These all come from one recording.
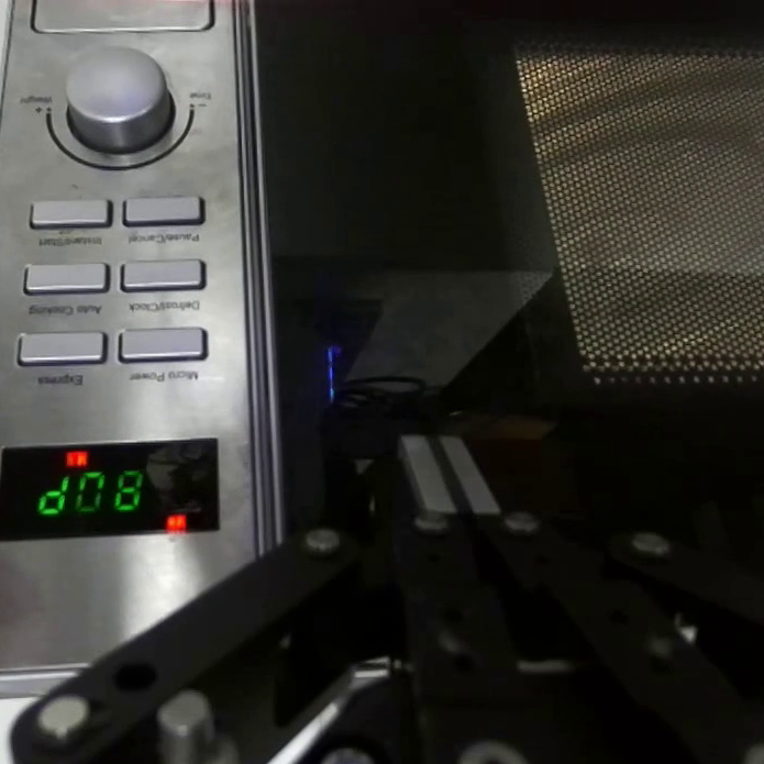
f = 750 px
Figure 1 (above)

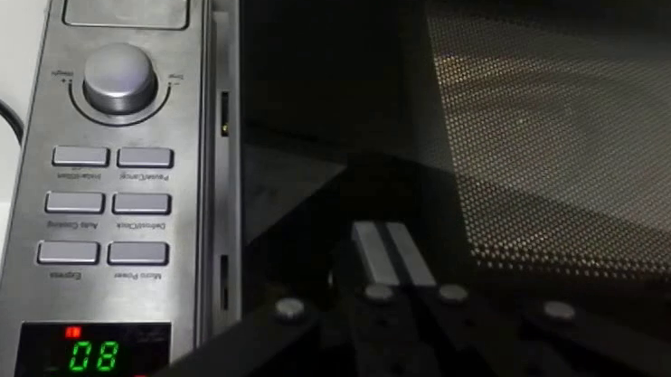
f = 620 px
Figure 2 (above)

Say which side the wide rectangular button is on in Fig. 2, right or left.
Left.
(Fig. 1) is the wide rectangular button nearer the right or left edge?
Left.
